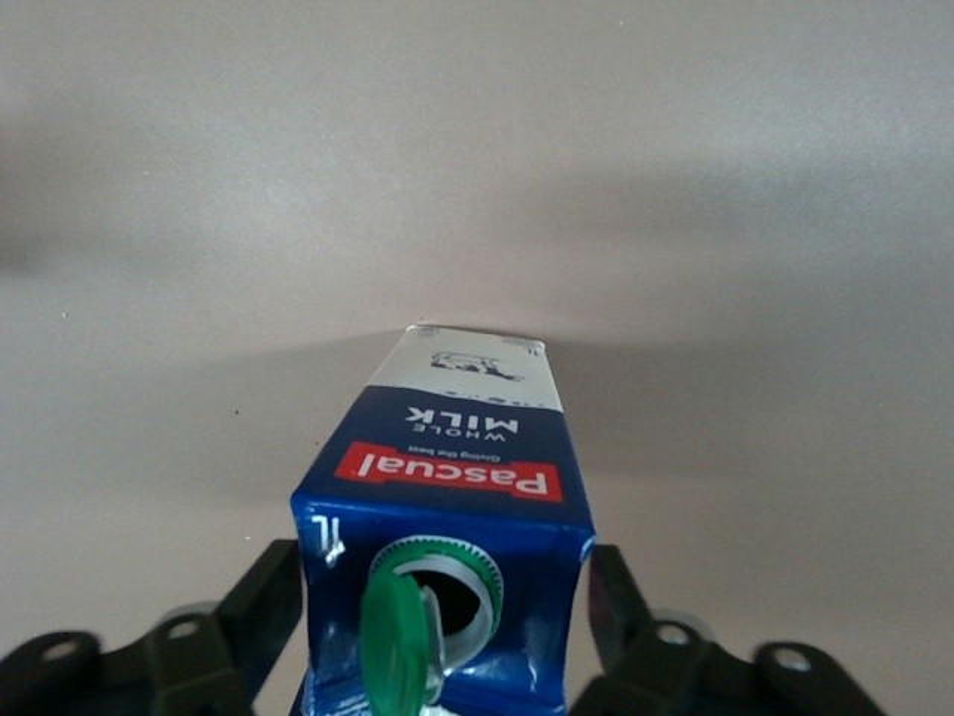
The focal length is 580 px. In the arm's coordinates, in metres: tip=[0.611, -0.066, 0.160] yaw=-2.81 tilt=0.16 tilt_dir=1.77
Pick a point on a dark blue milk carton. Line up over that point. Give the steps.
Dark blue milk carton: pixel (441, 513)
Going straight down, the gripper lands at: (445, 583)
Error right in the picture ≈ 0.003 m
Error up in the picture ≈ 0.035 m
Picture right, in the arm's axes = (cos(yaw), sin(yaw)) = (cos(-2.81), sin(-2.81)) = (-0.946, -0.326)
Picture up, in the arm's axes = (-sin(yaw), cos(yaw)) = (0.326, -0.946)
Move = error right × picture right + error up × picture up = 0.003 × (-0.946, -0.326) + 0.035 × (0.326, -0.946) = (0.009, -0.034) m
Goal = tip + move = (0.611, -0.066) + (0.009, -0.034) = (0.620, -0.100) m
Distance to move = √(0.009² + (-0.034)²) = 0.035 m
Lined up to begin with (within 0.02 m)? 0.035 ≥ 0.02, so no
